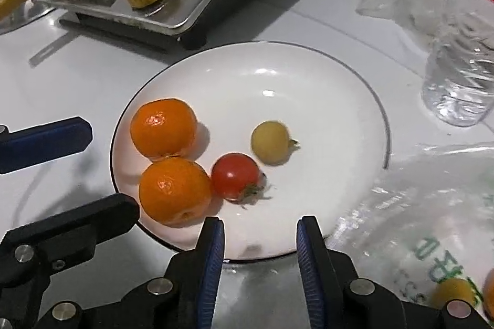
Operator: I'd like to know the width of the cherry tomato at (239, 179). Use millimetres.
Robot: 28mm
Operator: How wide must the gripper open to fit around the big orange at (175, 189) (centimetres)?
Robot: 4.0cm
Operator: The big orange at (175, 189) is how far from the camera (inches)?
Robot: 6.3in
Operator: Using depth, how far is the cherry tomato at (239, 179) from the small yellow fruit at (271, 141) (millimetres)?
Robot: 33mm
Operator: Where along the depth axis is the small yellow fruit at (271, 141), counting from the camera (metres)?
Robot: 0.194m
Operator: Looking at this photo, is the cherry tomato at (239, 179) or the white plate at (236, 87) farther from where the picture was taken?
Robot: the white plate
